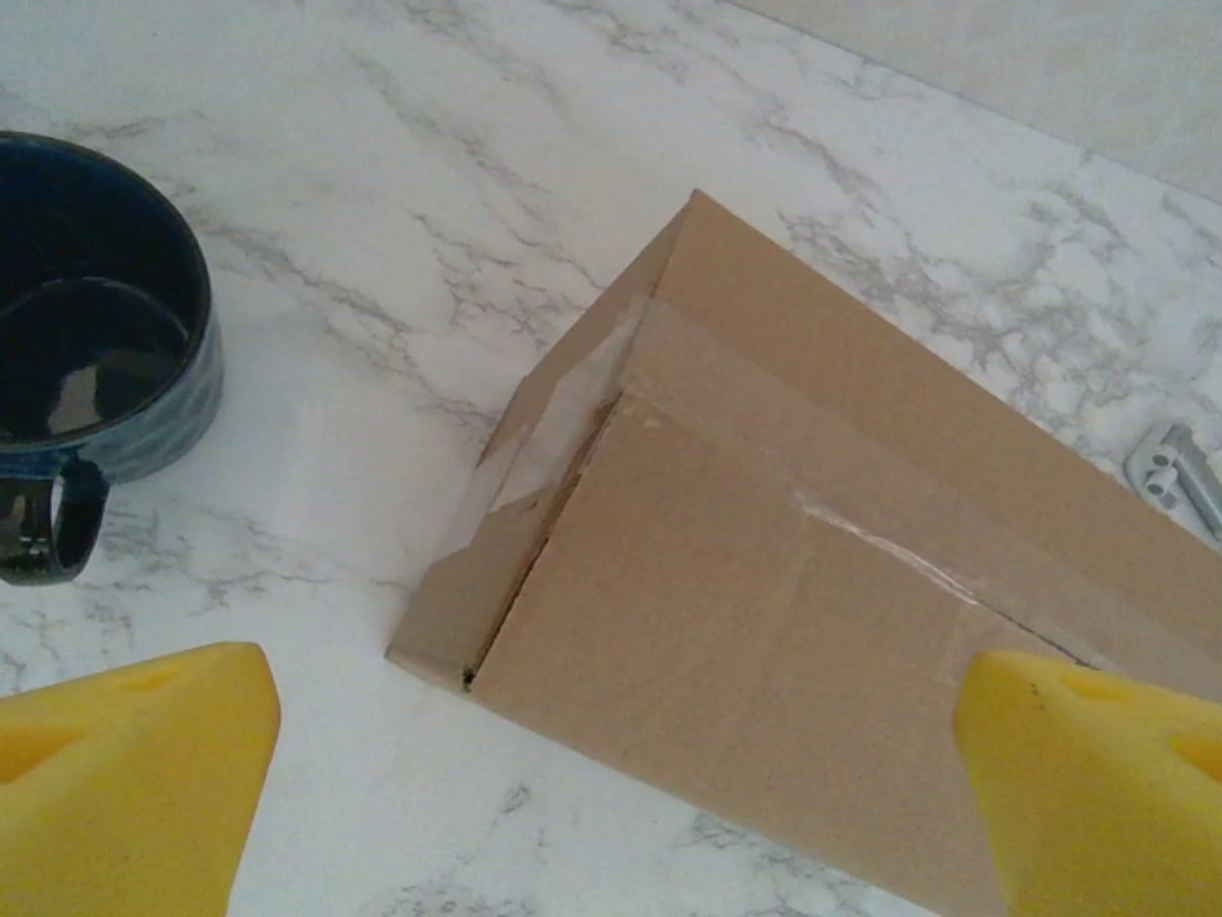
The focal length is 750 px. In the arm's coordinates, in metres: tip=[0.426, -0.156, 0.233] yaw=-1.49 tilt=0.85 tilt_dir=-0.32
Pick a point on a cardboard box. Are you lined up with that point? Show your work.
Cardboard box: at (823, 554)
Spot straight below the gripper: (505, 671)
Error right in the image ≈ 0.074 m
Error up in the image ≈ 0.026 m
Image right, in the arm's axes = (cos(yaw), sin(yaw)) = (cos(-1.49), sin(-1.49)) = (0.081, -0.997)
Image up, in the arm's axes = (-sin(yaw), cos(yaw)) = (0.997, 0.081)
Move = error right · image right + error up · image up = 0.074 · (0.081, -0.997) + 0.026 · (0.997, 0.081) = (0.032, -0.072) m
New position = tip + move = (0.426, -0.156) + (0.032, -0.072) = (0.458, -0.228) m
Distance to move = √(0.032² + (-0.072)²) = 0.079 m
Lined up (within 0.02 m)? 0.079 ≥ 0.02, so no
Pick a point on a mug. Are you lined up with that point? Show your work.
Mug: at (96, 323)
Spot straight below the gripper: (505, 671)
Error right in the image ≈ -0.116 m
Error up in the image ≈ 0.116 m
Image right, in the arm's axes = (cos(yaw), sin(yaw)) = (cos(-1.49), sin(-1.49)) = (0.081, -0.997)
Image up, in the arm's axes = (-sin(yaw), cos(yaw)) = (0.997, 0.081)
Move = error right · image right + error up · image up = -0.116 · (0.081, -0.997) + 0.116 · (0.997, 0.081) = (0.106, 0.125) m
New position = tip + move = (0.426, -0.156) + (0.106, 0.125) = (0.532, -0.031) m
Distance to move = √(0.106² + 0.125²) = 0.164 m
Lined up (within 0.02 m)? 0.164 ≥ 0.02, so no
